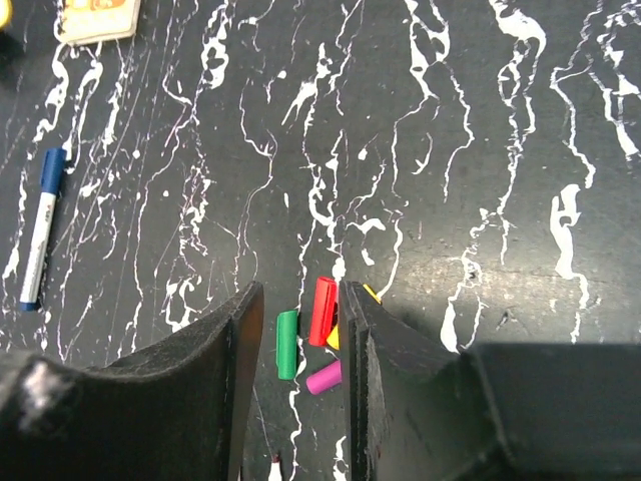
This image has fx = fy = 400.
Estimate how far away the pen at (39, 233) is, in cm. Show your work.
Real span ≈ 13.8 cm
Opposite edges: (25, 309), (57, 148)
Span in the image = √((57 − 25)² + (309 − 148)²) = 164 px
Distance from the camera = focal length × real span / span in the image = 400 × 13.8 / 164 = 33.7 cm
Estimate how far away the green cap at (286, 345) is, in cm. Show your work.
Real span ≈ 4.1 cm
Opposite edges: (286, 312), (286, 379)
Span in the image = 379 − 312 = 67 px
Distance from the camera = focal length × real span / span in the image = 400 × 4.1 / 67 = 24.5 cm
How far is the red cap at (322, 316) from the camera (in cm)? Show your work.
Real span ≈ 4.2 cm
Opposite edges: (319, 346), (328, 277)
Span in the image = √((328 − 319)² + (346 − 277)²) = 70 px
Distance from the camera = focal length × real span / span in the image = 400 × 4.2 / 70 = 24.0 cm
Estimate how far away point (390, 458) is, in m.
0.07
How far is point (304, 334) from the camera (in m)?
0.25
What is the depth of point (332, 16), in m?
0.28
